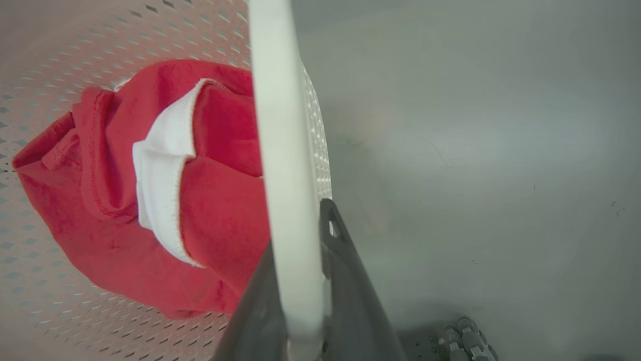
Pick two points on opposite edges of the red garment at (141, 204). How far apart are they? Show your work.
Actual size ≈ 15.9 cm
Edge pixels: (127, 83), (154, 305)
Apparent size = sqrt((154 - 127)^2 + (305 - 83)^2) = 224 px
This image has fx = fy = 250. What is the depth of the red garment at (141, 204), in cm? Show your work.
Depth = focal length * actual size / apparent size = 250 * 15.9 / 224 = 17.7 cm
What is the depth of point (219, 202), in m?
0.121
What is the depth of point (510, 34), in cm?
29.9
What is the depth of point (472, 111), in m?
0.321
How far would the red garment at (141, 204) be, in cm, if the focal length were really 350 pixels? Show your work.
Depth = focal length * actual size / apparent size = 350 * 15.9 / 224 = 24.8 cm
